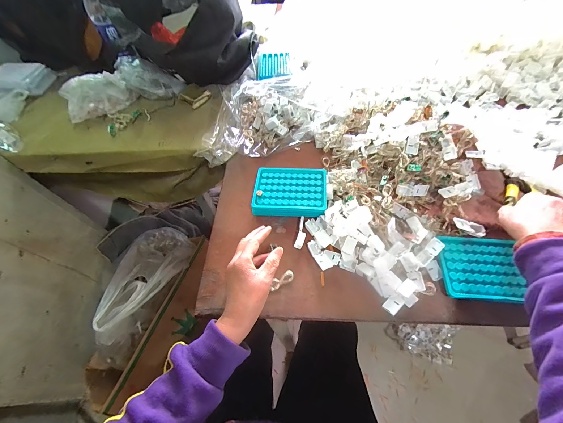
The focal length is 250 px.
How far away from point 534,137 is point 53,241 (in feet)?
3.79

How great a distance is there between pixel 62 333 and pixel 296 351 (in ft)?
2.01

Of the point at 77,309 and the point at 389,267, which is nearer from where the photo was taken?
the point at 389,267

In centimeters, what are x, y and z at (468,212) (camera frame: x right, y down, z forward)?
(31.8, 0.1, 42.4)

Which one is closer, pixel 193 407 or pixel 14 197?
pixel 193 407

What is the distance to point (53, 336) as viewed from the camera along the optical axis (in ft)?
2.06

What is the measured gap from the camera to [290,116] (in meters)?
0.57

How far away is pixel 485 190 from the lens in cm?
45.0

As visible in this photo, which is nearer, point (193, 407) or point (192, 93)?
point (193, 407)

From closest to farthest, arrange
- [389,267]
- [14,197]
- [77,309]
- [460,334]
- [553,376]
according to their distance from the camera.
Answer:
[553,376]
[389,267]
[14,197]
[77,309]
[460,334]

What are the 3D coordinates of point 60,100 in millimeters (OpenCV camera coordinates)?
(-581, -292, 652)

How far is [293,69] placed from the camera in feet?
2.37

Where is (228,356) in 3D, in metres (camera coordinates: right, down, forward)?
(-0.066, 0.181, 0.310)

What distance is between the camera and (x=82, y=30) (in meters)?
0.76

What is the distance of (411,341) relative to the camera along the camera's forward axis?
902 millimetres

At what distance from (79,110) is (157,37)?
0.982 feet

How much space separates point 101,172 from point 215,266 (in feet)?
1.16

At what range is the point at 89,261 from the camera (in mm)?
739

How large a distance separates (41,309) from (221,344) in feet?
1.94

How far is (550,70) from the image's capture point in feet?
1.98

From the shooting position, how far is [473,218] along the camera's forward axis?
0.42m

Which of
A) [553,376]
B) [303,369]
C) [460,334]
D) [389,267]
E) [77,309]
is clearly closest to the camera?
[553,376]

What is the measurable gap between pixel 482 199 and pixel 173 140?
2.026ft
